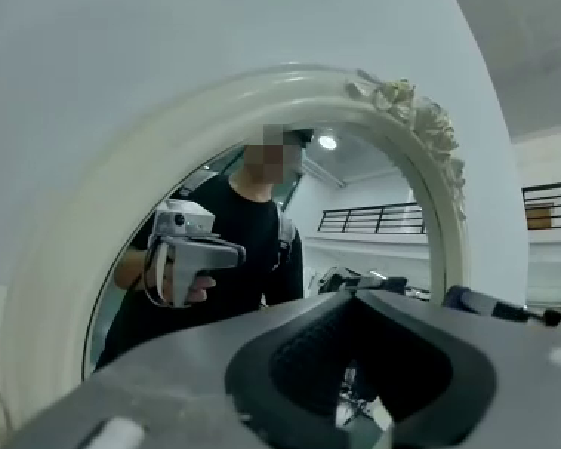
The estimated depth of point (219, 79) from the camera is 0.14 m.
Seen from the camera, point (172, 140) lies at a depth of 0.13 m.
The distance separating point (363, 102) and point (173, 70) is roughly 0.18 m.
Comparing point (228, 126) with point (465, 291), the nearer to the camera is point (228, 126).
For point (173, 70) versus point (450, 270), the deeper object is point (450, 270).
Looking through the camera, point (363, 102) is about 0.20 m away.
